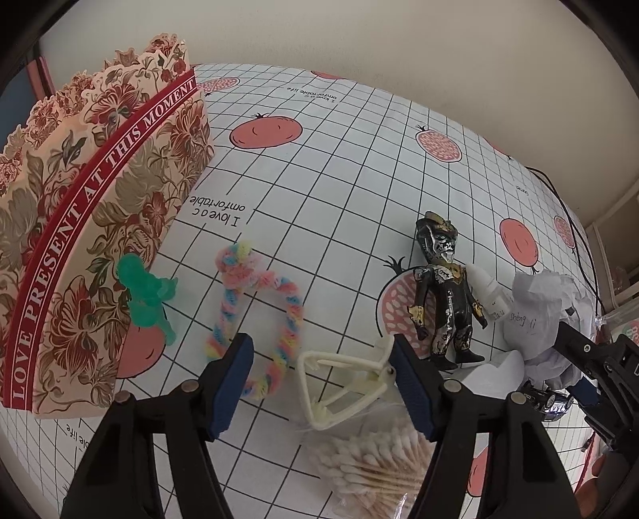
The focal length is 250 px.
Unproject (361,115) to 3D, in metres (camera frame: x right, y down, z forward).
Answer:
(0.052, -0.191, 0.245)

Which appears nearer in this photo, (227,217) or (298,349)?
(298,349)

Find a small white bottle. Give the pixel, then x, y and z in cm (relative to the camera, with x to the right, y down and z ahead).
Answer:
[491,291], at (12.6, 1.2, 14.6)

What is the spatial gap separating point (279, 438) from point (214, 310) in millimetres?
85

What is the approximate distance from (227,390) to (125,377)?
0.328ft

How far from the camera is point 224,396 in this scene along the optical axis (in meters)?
0.076

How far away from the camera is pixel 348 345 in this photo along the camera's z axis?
0.141 m

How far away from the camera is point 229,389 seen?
82 mm

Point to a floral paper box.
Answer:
(92, 239)

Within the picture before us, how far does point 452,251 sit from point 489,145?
0.291m

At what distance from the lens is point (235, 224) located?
6.48 inches

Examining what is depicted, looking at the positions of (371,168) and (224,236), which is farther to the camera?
(371,168)

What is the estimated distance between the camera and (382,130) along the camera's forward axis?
0.234 metres

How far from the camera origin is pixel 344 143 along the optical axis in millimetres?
215

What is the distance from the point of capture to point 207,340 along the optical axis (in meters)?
0.131

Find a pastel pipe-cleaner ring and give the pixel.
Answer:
(260, 319)

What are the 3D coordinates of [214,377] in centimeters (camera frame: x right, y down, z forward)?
(-3.8, 3.8, 7.9)

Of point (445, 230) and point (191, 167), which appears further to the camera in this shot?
point (191, 167)

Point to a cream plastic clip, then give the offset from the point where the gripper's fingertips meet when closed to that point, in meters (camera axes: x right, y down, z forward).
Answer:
(344, 383), offset (0.015, 0.028, 0.000)

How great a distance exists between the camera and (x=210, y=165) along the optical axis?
0.186 m

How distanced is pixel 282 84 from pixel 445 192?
0.264 metres
